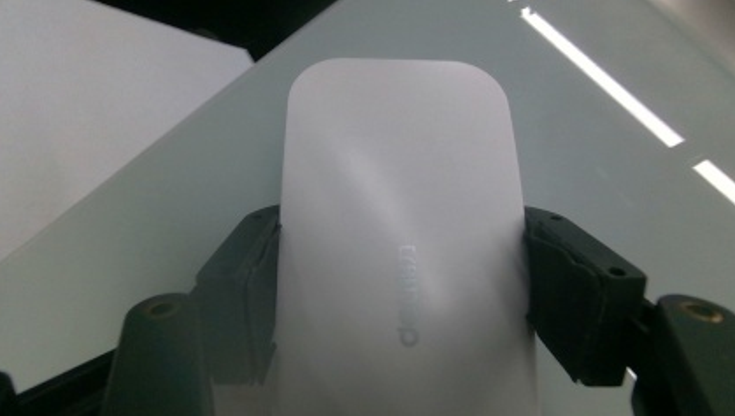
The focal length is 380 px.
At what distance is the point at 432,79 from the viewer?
0.11m

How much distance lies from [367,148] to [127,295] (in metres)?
0.12

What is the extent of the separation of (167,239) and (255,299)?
0.10 m

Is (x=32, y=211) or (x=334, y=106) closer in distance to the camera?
(x=334, y=106)

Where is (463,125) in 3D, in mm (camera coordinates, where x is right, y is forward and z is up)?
(25, 99, 21)

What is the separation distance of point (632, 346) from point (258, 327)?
0.07m

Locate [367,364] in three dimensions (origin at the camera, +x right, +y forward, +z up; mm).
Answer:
(0, 80, -33)

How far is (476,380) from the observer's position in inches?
3.12

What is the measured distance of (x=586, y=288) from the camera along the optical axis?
70 mm

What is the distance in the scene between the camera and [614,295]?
0.07 m

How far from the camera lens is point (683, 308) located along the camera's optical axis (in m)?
0.06

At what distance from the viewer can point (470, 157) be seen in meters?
0.10

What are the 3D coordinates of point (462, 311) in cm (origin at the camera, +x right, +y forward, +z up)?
(2.1, 8.4, -2.3)

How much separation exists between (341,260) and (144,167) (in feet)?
0.40

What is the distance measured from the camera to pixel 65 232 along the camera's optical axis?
0.558ft

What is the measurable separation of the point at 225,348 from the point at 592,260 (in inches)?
2.74

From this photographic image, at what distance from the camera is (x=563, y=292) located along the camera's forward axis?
0.247ft

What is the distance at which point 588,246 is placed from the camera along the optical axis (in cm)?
7.7

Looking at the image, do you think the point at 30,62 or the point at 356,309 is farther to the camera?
the point at 30,62

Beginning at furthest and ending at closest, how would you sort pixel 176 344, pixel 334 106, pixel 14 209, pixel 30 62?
pixel 30 62 → pixel 14 209 → pixel 334 106 → pixel 176 344

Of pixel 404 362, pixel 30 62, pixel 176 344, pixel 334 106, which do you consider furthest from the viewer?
pixel 30 62

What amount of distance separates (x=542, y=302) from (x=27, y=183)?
0.955ft
